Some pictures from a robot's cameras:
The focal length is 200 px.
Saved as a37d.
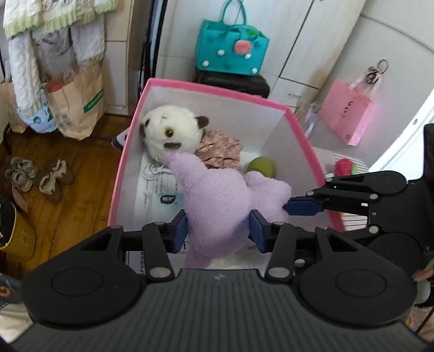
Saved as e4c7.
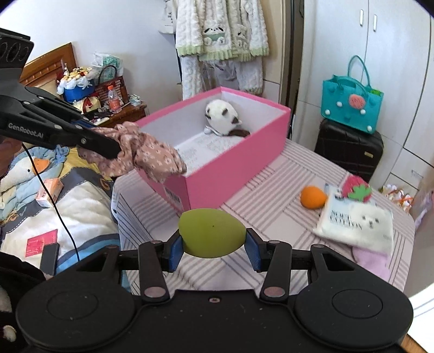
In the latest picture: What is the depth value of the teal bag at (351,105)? ~68.9 cm
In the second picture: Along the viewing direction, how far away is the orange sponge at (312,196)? ~31.7 cm
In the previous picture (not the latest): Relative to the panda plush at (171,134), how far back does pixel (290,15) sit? ~54.1 cm
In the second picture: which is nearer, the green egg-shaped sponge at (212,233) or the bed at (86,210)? the green egg-shaped sponge
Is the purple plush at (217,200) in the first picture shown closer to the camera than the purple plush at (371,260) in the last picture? yes
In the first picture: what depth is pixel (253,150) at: ~34.2 cm
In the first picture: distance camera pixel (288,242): ~8.2 cm
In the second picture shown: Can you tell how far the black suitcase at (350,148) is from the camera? ~78.9 cm
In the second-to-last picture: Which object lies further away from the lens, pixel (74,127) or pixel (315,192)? pixel (74,127)
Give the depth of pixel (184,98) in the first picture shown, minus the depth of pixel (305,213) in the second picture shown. -8.1 cm
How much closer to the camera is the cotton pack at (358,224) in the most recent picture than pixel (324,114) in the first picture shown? 78.6 cm
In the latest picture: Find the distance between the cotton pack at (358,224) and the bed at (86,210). ~80.9 cm
